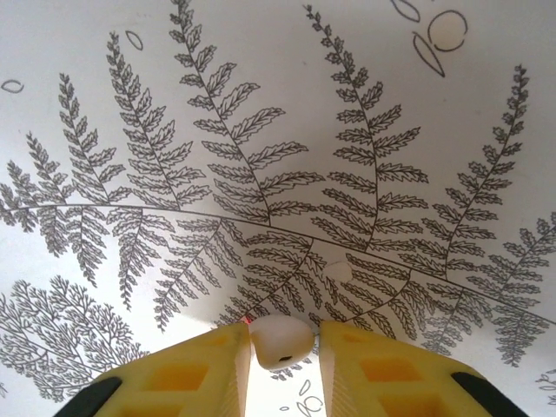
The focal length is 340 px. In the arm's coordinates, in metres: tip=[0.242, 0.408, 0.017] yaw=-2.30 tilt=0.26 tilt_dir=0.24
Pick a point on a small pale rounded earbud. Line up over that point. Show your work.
Small pale rounded earbud: pixel (280, 340)
Spot straight below the gripper: (284, 337)
Error right in the picture ≈ -0.001 m
Error up in the picture ≈ -0.001 m
Picture right, in the arm's axes = (cos(yaw), sin(yaw)) = (cos(-2.30), sin(-2.30)) = (-0.666, -0.746)
Picture up, in the arm's axes = (-sin(yaw), cos(yaw)) = (0.746, -0.666)
Move = error right * picture right + error up * picture up = -0.001 * (-0.666, -0.746) + (-0.001) * (0.746, -0.666) = (0.000, 0.001) m
Goal = tip + move = (0.242, 0.408) + (0.000, 0.001) = (0.242, 0.409) m
Distance to move = sqrt(0.000^2 + 0.001^2) = 0.001 m
Already lined up (within 0.02 m)? 0.001 < 0.02, so yes
